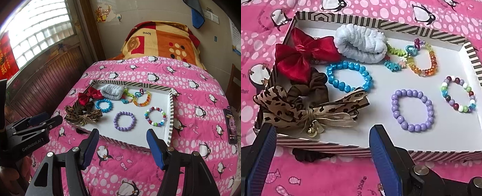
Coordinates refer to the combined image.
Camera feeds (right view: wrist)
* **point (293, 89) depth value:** 10.0 inches
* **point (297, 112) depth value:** 9.2 inches
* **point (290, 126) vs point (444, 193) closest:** point (444, 193)
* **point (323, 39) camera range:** 12.2 inches
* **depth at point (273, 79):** 9.9 inches
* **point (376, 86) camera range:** 12.2 inches
